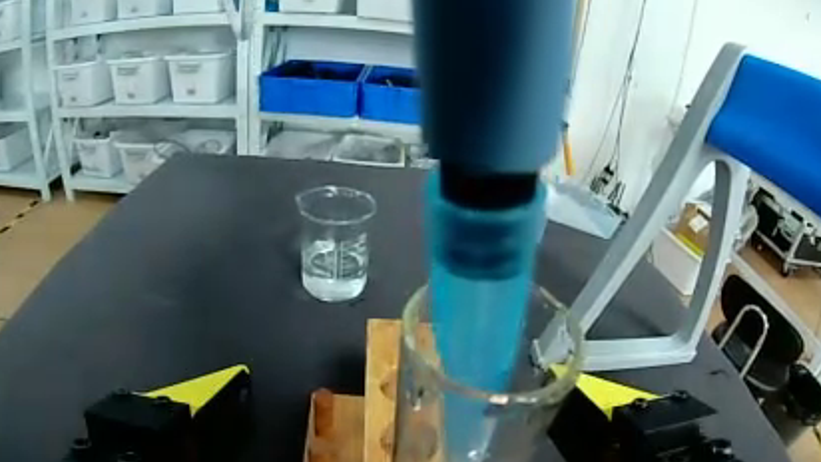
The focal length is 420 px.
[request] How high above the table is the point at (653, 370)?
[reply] Roughly 0.0 cm.
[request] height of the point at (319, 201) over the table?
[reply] Roughly 7.5 cm.
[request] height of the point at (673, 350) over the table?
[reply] Roughly 1.6 cm.
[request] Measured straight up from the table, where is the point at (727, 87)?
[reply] Roughly 24.2 cm.
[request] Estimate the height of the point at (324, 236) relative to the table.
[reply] Roughly 6.5 cm.
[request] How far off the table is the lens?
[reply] Roughly 23.7 cm.
